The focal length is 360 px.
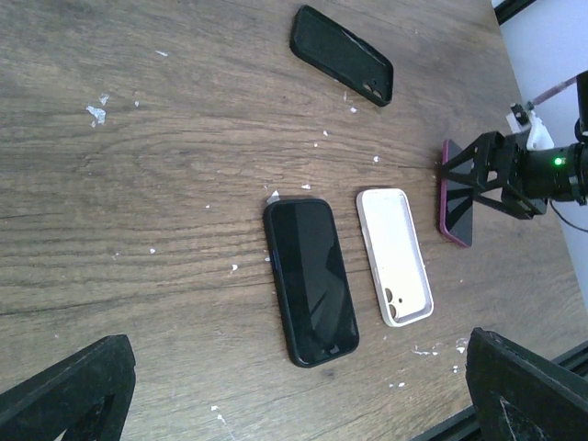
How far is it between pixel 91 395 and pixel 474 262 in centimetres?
51.0

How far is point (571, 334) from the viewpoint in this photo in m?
0.594

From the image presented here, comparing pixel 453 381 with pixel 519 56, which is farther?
pixel 519 56

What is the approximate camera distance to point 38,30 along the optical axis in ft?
0.893

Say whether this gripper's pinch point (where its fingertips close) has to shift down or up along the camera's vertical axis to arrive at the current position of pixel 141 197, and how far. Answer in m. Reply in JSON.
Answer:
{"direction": "up", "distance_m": 0.056}

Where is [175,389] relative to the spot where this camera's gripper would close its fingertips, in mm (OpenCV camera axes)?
(-90, 86, 166)

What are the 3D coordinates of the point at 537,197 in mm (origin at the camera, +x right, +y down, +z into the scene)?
(276, -31, 412)

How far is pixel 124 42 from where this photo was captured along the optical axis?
0.307 meters

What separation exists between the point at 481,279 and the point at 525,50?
56.9cm

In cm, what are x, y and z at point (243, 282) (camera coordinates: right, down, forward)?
(-4.6, 5.1, 31.1)

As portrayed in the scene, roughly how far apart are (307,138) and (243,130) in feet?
0.245

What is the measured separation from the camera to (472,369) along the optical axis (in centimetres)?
9.2

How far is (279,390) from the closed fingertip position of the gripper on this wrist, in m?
0.234

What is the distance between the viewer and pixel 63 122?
10.47 inches

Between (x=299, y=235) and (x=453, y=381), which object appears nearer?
(x=299, y=235)

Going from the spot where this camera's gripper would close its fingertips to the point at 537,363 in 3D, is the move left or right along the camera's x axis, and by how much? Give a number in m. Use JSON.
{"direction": "right", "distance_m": 0.047}

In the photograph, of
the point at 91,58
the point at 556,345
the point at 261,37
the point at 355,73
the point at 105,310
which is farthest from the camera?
the point at 556,345

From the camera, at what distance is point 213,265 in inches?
11.80

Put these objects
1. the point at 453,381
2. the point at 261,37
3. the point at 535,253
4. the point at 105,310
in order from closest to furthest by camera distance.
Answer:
the point at 105,310, the point at 261,37, the point at 453,381, the point at 535,253

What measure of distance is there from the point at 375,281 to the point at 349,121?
0.191 m

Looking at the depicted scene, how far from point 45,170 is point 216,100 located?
15.6cm

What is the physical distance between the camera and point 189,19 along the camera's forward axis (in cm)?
34.8

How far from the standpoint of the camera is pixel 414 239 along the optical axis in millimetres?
432

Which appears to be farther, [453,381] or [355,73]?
[355,73]

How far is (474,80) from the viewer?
0.632m

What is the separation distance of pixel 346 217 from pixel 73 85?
27.4 cm

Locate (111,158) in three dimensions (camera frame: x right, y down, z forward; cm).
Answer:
(-14.5, -5.1, 27.8)
